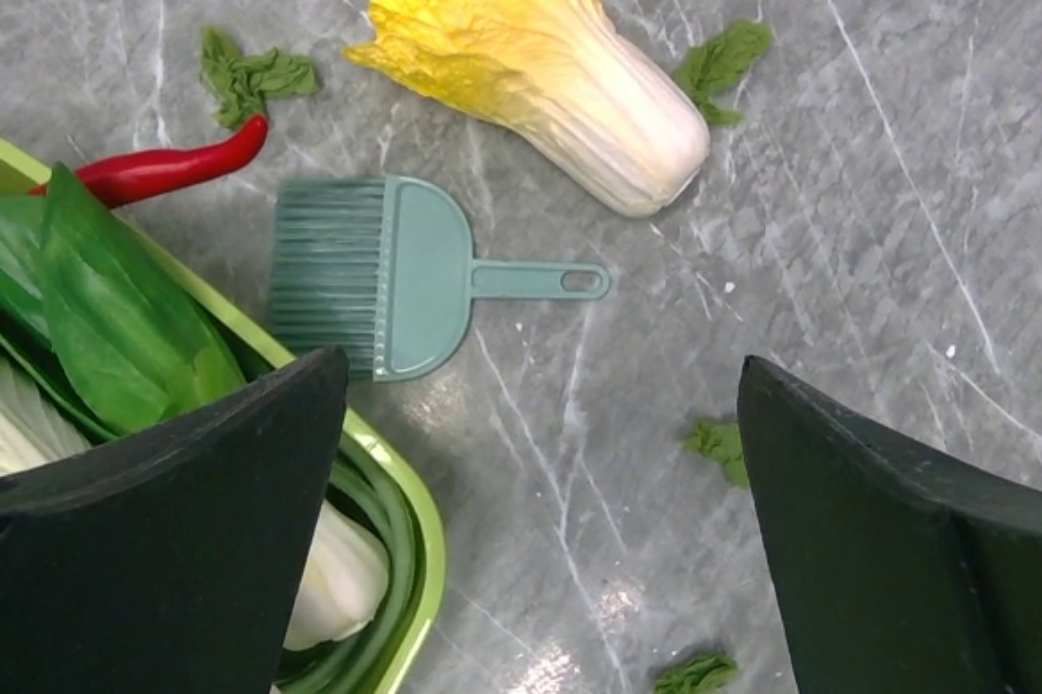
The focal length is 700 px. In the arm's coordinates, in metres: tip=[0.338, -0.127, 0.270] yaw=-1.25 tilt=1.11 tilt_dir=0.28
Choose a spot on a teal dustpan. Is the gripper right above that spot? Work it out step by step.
Teal dustpan: at (379, 279)
Where the gripper would land: (531, 420)
Offset right in the picture ≈ -0.090 m
Offset up in the picture ≈ 0.078 m
Picture right, in the arm's axes = (cos(yaw), sin(yaw)) = (cos(-1.25), sin(-1.25)) = (0.315, -0.949)
Picture up, in the arm's axes = (-sin(yaw), cos(yaw)) = (0.949, 0.315)
Move = offset right * picture right + offset up * picture up = -0.090 * (0.315, -0.949) + 0.078 * (0.949, 0.315) = (0.046, 0.110) m
New position = tip + move = (0.338, -0.127) + (0.046, 0.110) = (0.384, -0.017) m
Distance to move = sqrt(0.046^2 + 0.110^2) = 0.119 m
Lined up (within 0.02 m)? 0.119 >= 0.02, so no
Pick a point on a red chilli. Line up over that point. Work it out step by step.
Red chilli: at (129, 177)
Where the gripper would land: (531, 420)
Offset right in the picture ≈ -0.177 m
Offset up in the picture ≈ 0.096 m
Picture right, in the arm's axes = (cos(yaw), sin(yaw)) = (cos(-1.25), sin(-1.25)) = (0.315, -0.949)
Picture up, in the arm's axes = (-sin(yaw), cos(yaw)) = (0.949, 0.315)
Move = offset right * picture right + offset up * picture up = -0.177 * (0.315, -0.949) + 0.096 * (0.949, 0.315) = (0.035, 0.198) m
New position = tip + move = (0.338, -0.127) + (0.035, 0.198) = (0.373, 0.071) m
Distance to move = sqrt(0.035^2 + 0.198^2) = 0.201 m
Lined up to begin with (within 0.02 m)? 0.201 >= 0.02, so no
